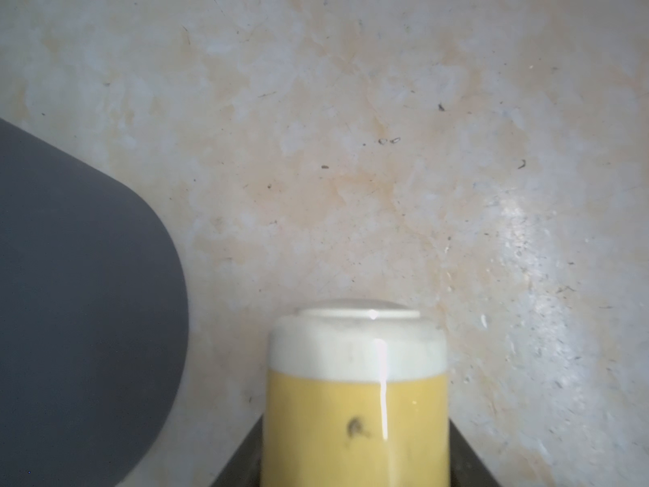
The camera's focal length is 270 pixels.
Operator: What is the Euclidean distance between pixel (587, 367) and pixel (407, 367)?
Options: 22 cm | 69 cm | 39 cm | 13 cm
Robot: 13 cm
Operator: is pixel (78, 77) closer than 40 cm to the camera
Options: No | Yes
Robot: Yes
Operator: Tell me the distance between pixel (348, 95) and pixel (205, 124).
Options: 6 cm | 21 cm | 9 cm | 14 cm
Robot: 9 cm
